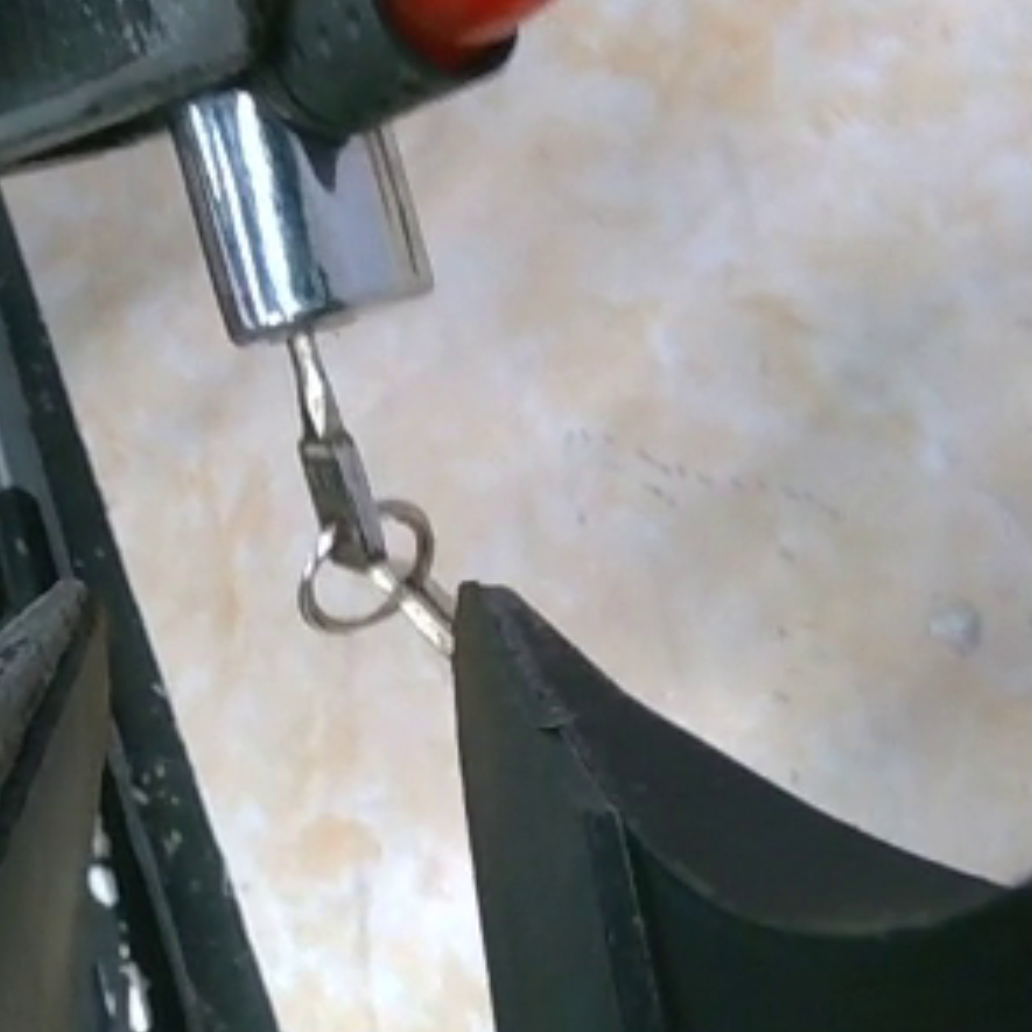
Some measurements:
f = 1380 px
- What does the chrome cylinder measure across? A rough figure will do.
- 2 cm
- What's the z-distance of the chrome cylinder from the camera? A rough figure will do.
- 15 cm
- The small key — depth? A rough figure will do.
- 15 cm
